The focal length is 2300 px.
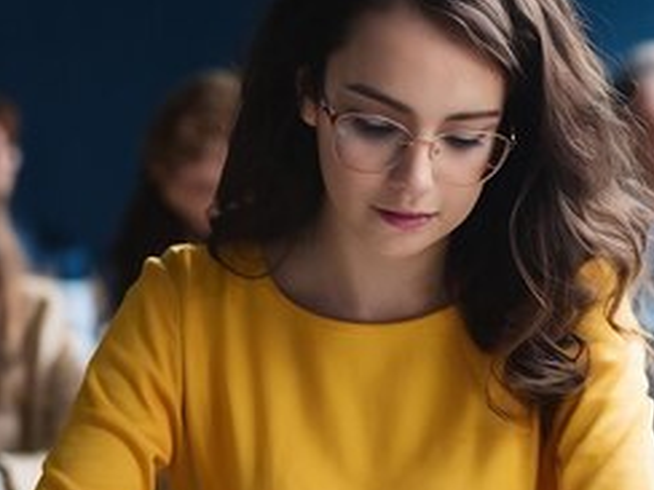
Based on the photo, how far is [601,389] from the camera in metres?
2.23

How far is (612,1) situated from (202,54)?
2764 millimetres

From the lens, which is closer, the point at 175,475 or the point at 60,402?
the point at 175,475

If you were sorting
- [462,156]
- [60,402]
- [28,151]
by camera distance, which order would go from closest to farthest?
[462,156] < [60,402] < [28,151]

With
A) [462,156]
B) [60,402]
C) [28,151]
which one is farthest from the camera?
[28,151]

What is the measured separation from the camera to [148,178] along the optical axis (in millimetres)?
4792

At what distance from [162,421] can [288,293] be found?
19cm

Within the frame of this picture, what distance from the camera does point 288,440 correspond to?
2261 millimetres

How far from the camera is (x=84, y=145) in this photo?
8.92m

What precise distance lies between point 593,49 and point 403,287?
1.00 feet

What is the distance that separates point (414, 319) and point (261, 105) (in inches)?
10.4

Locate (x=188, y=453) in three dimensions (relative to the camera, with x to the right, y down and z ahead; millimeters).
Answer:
(-139, 211, 2317)

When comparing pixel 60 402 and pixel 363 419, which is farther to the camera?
pixel 60 402

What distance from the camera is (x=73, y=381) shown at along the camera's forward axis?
13.3 ft

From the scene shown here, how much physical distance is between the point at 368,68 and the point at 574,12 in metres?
0.24

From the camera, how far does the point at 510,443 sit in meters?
2.25

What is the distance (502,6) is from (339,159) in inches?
8.2

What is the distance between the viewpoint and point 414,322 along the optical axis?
2.29 meters

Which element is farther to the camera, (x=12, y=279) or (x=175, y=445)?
(x=12, y=279)

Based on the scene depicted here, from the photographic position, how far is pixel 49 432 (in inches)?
161

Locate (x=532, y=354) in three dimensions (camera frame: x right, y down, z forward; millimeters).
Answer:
(199, 107, 2221)

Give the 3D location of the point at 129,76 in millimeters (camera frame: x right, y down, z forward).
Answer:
(-761, -652, 8939)

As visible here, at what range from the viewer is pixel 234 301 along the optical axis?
2307mm
